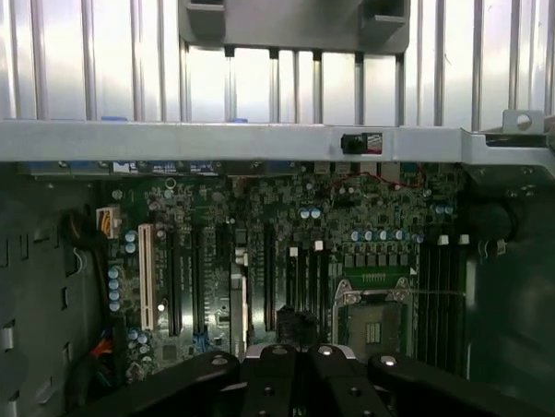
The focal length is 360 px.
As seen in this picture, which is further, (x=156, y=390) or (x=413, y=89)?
(x=413, y=89)

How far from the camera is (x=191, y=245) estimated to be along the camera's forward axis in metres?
0.308

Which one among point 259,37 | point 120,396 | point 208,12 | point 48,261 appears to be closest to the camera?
point 120,396

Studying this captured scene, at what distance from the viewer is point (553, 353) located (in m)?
0.242

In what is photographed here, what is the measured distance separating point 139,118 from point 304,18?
0.560 feet

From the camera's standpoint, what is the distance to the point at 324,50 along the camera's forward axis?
33.1 cm

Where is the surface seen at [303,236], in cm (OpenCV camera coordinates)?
(2.3, 2.5, 31.7)

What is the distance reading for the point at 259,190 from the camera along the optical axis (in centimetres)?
31.3

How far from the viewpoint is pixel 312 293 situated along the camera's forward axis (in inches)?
12.71

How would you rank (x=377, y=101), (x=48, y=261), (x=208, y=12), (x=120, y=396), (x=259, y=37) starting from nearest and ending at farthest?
(x=120, y=396)
(x=48, y=261)
(x=208, y=12)
(x=259, y=37)
(x=377, y=101)

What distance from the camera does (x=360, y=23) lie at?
324mm

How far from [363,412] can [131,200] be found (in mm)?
268

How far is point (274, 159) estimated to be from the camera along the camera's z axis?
163 millimetres

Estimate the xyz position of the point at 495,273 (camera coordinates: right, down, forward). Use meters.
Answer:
(0.185, 0.055, 0.305)

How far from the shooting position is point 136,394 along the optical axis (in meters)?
0.083

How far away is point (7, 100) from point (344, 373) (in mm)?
341

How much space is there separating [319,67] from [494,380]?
315mm

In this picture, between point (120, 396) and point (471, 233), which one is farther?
point (471, 233)

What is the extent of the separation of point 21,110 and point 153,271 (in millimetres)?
174

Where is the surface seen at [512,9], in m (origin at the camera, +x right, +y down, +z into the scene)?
(0.232, -0.196, 0.354)

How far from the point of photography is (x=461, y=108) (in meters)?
0.352

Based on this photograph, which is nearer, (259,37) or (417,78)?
(259,37)

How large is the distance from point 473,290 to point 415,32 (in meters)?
0.250
